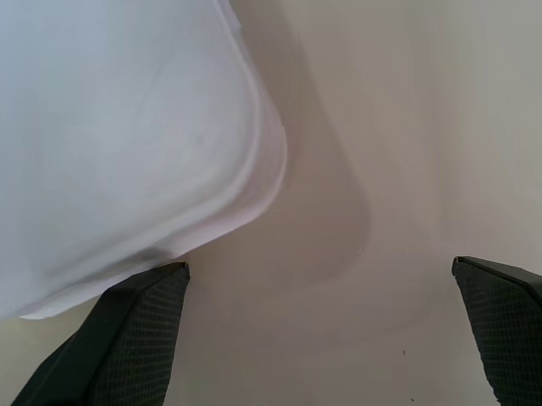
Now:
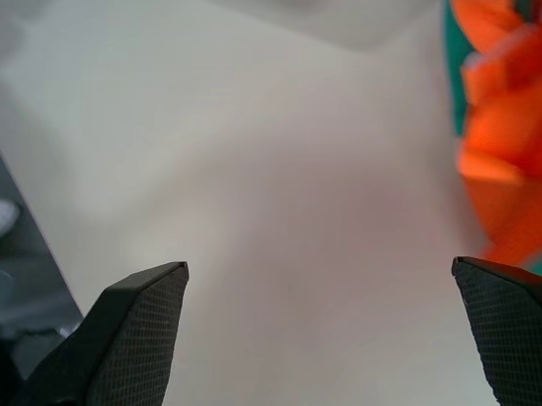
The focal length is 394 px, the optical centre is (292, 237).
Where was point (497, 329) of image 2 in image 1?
on the gripper
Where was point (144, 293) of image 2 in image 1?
on the gripper
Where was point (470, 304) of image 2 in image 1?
on the gripper
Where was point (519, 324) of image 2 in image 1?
on the gripper
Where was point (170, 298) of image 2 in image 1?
on the gripper
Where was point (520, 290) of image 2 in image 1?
on the gripper
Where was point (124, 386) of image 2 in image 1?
on the gripper
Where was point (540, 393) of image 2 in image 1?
on the gripper
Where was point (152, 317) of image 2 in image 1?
on the gripper
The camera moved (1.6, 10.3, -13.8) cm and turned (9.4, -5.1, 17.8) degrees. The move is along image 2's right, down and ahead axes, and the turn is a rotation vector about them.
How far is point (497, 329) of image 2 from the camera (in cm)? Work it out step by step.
Match in image 1: it moves with the camera, so can't triangulate
Depth by eye: about 8.2 cm
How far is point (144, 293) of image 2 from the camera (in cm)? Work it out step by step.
Match in image 1: it moves with the camera, so can't triangulate
Depth by eye: about 7.4 cm
